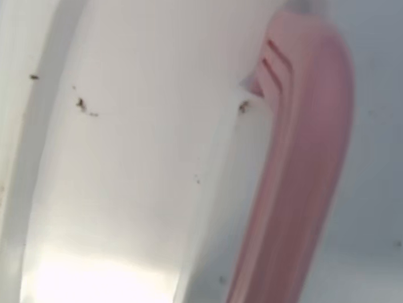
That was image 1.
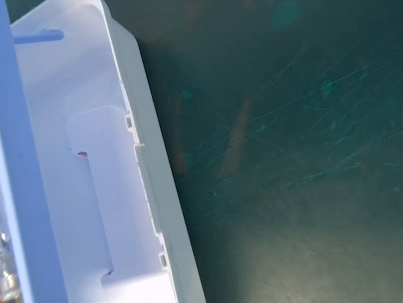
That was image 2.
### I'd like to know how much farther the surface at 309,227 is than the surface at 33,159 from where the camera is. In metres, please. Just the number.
0.063

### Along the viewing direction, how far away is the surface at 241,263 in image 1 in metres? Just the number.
0.077

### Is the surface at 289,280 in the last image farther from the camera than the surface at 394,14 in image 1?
Yes.

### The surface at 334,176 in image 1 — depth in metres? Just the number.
0.073

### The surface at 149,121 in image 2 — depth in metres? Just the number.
0.225

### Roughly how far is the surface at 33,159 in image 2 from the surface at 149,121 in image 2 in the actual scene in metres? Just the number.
0.097

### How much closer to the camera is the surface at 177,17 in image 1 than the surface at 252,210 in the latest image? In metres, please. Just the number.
0.115

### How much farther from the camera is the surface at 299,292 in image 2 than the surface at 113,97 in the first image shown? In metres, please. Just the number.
0.092

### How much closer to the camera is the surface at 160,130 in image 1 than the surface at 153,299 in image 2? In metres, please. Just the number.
0.127

